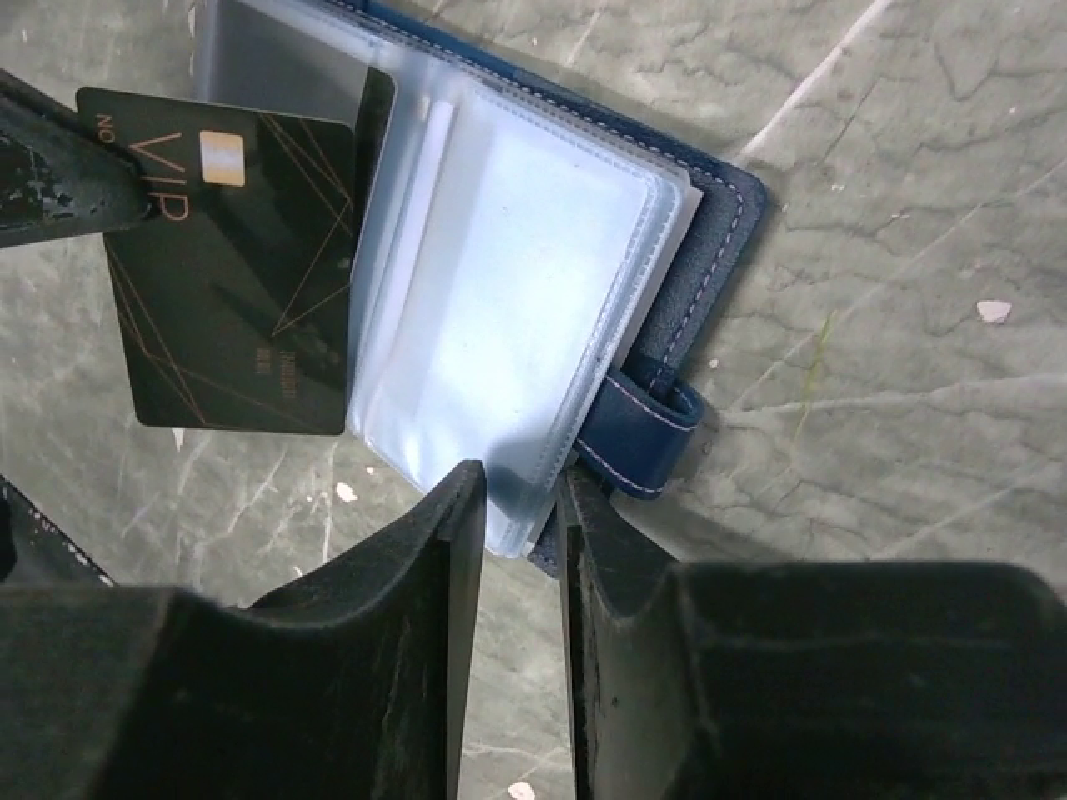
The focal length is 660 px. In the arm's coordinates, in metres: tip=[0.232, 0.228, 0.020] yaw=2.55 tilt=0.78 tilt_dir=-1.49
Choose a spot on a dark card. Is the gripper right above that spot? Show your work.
Dark card: pixel (230, 284)
Where the gripper would land: (532, 469)
Error right in the picture ≈ -0.071 m
Error up in the picture ≈ 0.039 m
Picture right, in the arm's axes = (cos(yaw), sin(yaw)) = (cos(2.55), sin(2.55)) = (-0.830, 0.558)
Picture up, in the arm's axes = (-sin(yaw), cos(yaw)) = (-0.558, -0.830)
Move = error right × picture right + error up × picture up = -0.071 × (-0.830, 0.558) + 0.039 × (-0.558, -0.830) = (0.037, -0.072) m
Goal = tip + move = (0.232, 0.228) + (0.037, -0.072) = (0.269, 0.156) m
Length of the move = √(0.037² + (-0.072)²) = 0.081 m
Lined up (within 0.02 m)? 0.081 ≥ 0.02, so no
